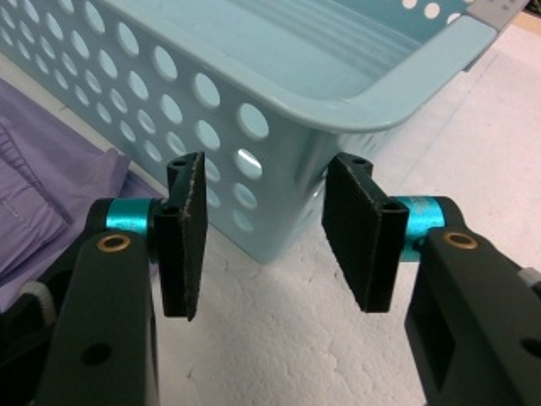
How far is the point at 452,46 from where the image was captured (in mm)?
92

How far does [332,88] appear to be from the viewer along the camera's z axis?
0.21 metres

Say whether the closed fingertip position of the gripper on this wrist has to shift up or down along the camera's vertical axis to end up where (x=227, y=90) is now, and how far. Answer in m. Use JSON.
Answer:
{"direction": "up", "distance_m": 0.030}

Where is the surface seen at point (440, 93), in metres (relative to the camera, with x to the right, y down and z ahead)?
(0.098, -0.064, 0.223)

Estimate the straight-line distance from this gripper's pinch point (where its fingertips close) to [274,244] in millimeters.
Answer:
9

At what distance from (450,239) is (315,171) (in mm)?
32

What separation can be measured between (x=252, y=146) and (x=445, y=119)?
162 millimetres

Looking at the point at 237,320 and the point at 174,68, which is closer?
the point at 174,68

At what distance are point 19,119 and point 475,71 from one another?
263mm

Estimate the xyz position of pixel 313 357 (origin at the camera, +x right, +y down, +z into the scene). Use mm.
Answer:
(14, 51, 124)

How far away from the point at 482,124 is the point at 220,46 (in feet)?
0.51

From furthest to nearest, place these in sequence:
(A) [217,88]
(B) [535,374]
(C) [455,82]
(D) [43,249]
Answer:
1. (C) [455,82]
2. (D) [43,249]
3. (A) [217,88]
4. (B) [535,374]

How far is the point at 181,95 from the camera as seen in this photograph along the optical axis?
91mm

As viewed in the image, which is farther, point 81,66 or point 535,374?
point 81,66

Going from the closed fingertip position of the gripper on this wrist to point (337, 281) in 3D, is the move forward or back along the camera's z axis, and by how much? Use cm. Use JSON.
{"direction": "forward", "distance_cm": 3.0}

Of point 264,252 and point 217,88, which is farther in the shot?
point 264,252

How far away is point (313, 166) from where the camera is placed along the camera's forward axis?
0.09 m

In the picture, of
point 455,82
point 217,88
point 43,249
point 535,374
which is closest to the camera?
point 535,374

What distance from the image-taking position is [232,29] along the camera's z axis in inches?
9.00

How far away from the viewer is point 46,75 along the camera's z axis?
162 millimetres

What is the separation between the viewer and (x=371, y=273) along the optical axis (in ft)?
0.26

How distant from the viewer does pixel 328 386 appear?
4.70 inches

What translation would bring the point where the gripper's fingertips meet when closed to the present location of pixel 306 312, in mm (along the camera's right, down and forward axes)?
(15, 33, 20)

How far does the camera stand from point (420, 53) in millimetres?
88

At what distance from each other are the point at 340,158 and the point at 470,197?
114mm

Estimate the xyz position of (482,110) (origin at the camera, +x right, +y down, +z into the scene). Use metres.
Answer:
(0.120, -0.052, 0.220)

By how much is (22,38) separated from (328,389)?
7.37 inches
